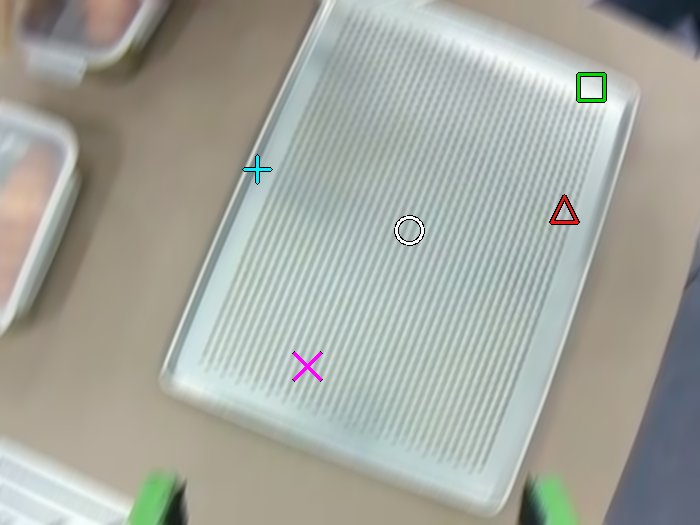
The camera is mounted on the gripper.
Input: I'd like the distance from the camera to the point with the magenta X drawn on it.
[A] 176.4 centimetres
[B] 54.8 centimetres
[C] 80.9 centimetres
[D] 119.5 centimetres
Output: [B]
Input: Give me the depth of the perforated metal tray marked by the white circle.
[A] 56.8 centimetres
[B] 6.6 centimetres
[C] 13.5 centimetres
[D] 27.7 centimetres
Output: [A]
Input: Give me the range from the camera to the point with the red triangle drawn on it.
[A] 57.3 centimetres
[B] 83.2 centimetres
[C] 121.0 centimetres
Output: [A]
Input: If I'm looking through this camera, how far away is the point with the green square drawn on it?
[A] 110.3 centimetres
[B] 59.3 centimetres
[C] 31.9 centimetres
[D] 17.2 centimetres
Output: [B]
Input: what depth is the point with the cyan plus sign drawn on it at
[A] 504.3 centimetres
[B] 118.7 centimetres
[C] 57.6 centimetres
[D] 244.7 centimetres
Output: [C]
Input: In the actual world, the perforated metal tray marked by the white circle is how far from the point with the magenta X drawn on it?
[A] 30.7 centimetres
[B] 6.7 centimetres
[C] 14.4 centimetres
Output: [C]
